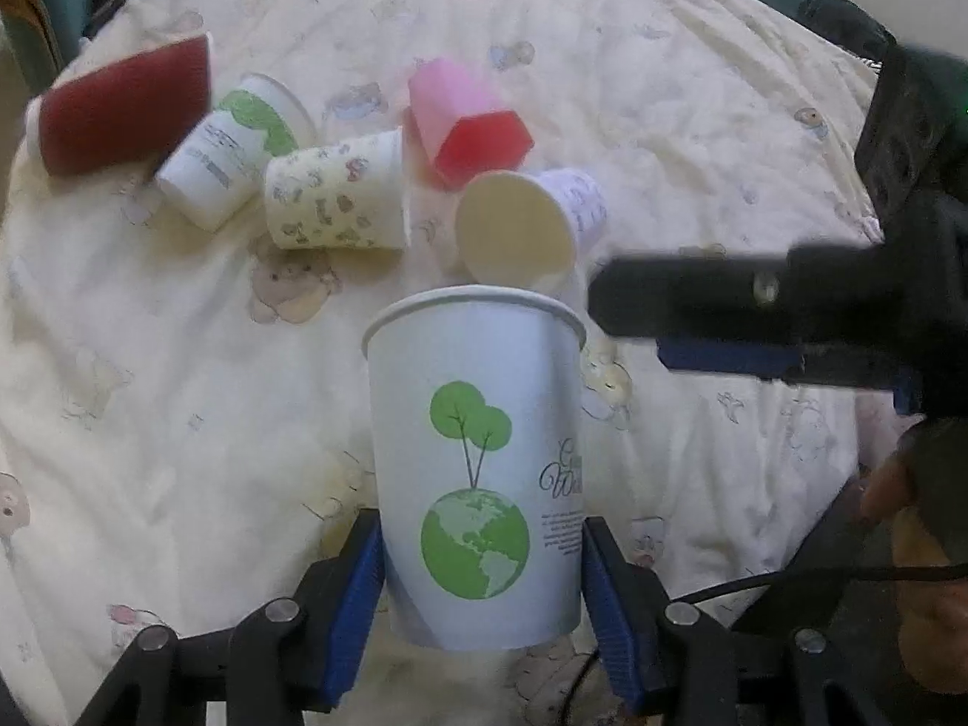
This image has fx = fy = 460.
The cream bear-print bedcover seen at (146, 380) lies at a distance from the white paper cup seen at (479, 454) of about 19.0 centimeters.
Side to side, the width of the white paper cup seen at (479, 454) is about 5.0 centimeters.
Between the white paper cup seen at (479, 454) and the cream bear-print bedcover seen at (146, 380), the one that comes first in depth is the white paper cup.
